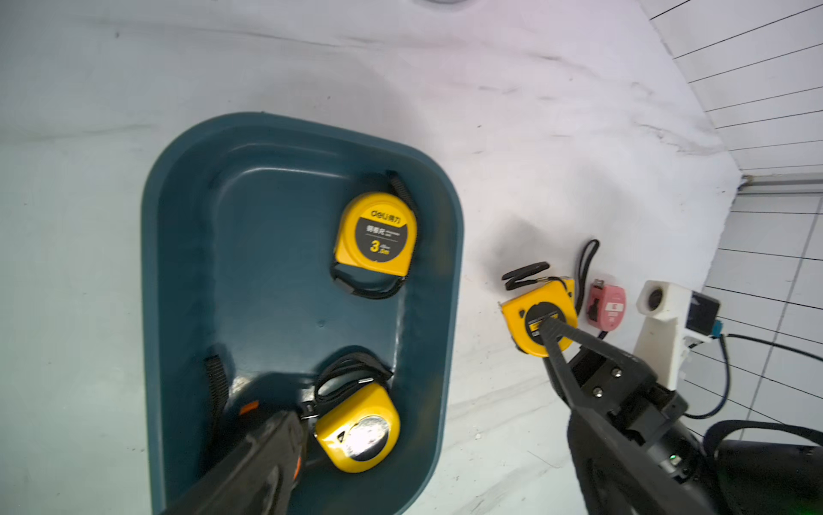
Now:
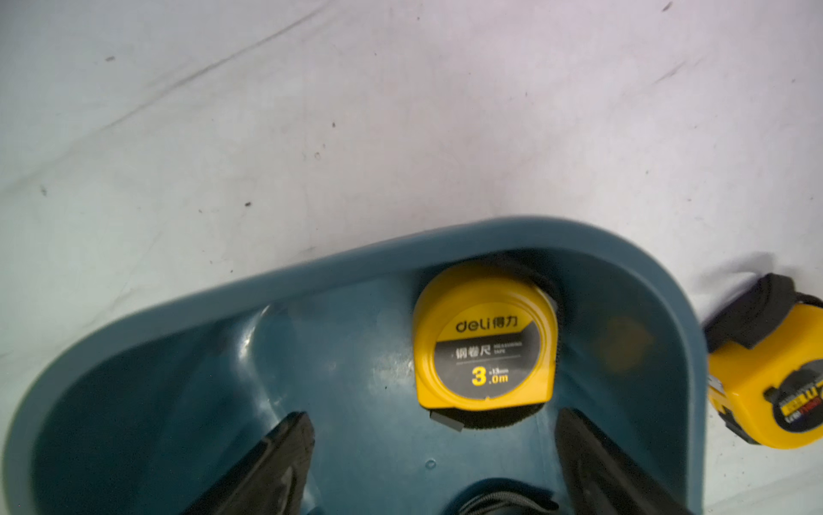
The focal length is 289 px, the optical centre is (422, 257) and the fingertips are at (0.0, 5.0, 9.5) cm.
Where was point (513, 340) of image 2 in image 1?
[396, 231]
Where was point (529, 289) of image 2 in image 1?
[408, 209]
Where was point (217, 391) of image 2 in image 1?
[198, 215]
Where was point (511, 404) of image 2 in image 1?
[385, 271]
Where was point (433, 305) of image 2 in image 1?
[357, 202]
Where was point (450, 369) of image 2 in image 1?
[362, 236]
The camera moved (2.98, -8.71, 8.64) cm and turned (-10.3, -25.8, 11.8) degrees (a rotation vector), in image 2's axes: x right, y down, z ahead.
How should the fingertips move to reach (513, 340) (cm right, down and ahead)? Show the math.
Match in image 1: (396, 231)
Lens distortion: small
With the camera's turn undone = (396, 231) rotated by (10.3, 25.8, -11.8) degrees = (520, 165)
Parallax in y = 165 - 340 = -175 px
Pixels from centre = 165 - 257 = -92 px
Depth = (focal length * move down - pixels from centre * move ahead) / parallax = (289 * (-8.71) - (-92) * 8.64) / (-175) = (-2517.19 - (-794.88)) / (-175) = -1722.31 / (-175) = 9.8 cm
Right of the camera ~ 3.1 cm
Down from the camera ~ 2.6 cm
Offset = (right, down, depth) - fingertips = (3.1, 2.6, 9.8) - (0.0, 5.0, 9.5) = (3.1, -2.4, 0.3) cm
If I closed now, would that point be between the fingertips? no
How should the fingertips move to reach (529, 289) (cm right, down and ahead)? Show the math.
Match in image 1: (408, 209)
Lens distortion: small
With the camera's turn undone = (408, 209) rotated by (10.3, 25.8, -11.8) degrees = (530, 137)
Parallax in y = 137 - 289 = -152 px
Pixels from centre = 137 - 257 = -120 px
Depth = (focal length * move down - pixels from centre * move ahead) / parallax = (289 * (-8.71) - (-120) * 8.64) / (-152) = (-2517.19 - (-1036.8)) / (-152) = -1480.39 / (-152) = 9.7 cm
Right of the camera = (x - centre x) * depth / focal length = (529 - 422) * 9.7 / 289 = 3.6 cm
Down from the camera = (y - centre y) * depth / focal length = (289 - 257) * 9.7 / 289 = 1.1 cm
Offset = (right, down, depth) - fingertips = (3.6, 1.1, 9.7) - (0.0, 5.0, 9.5) = (3.6, -3.9, 0.2) cm
If I closed now, would that point be between the fingertips? no
